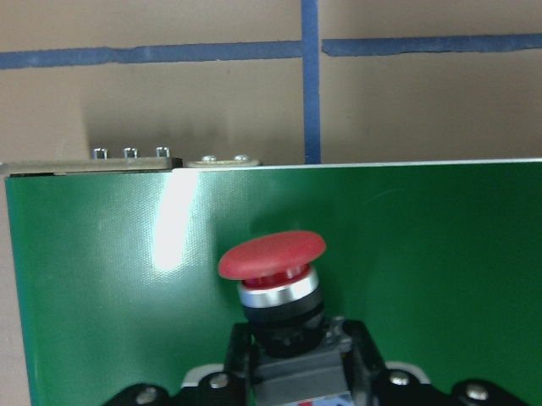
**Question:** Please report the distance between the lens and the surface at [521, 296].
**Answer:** 18.6 centimeters

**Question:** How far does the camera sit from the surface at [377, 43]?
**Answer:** 23.7 centimeters

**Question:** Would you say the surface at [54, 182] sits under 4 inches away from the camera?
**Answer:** No

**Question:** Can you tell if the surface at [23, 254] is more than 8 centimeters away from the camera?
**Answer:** Yes

